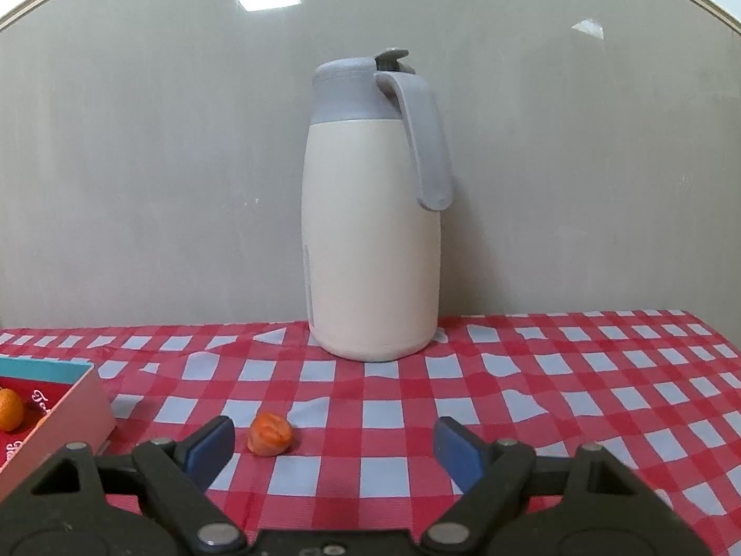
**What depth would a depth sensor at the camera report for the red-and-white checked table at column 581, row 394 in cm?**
Maybe 28cm.

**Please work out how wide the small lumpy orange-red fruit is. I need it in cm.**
About 3cm, judging by the image.

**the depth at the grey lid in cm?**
The depth is 26cm.

